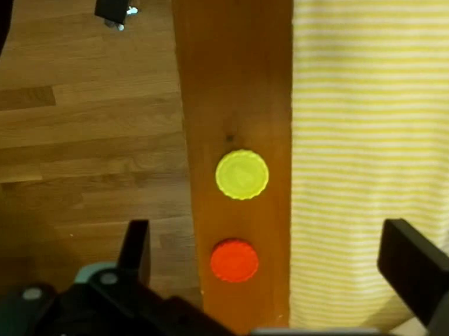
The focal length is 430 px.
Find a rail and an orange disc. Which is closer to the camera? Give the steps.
Rail: at (234, 72), depth ≈ 24.0 cm
Orange disc: at (234, 261), depth ≈ 29.2 cm
Comparison: 24.0 < 29.2
Closer to the camera: rail
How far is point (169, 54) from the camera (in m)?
1.10
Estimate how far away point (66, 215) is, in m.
1.37
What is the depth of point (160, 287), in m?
1.47
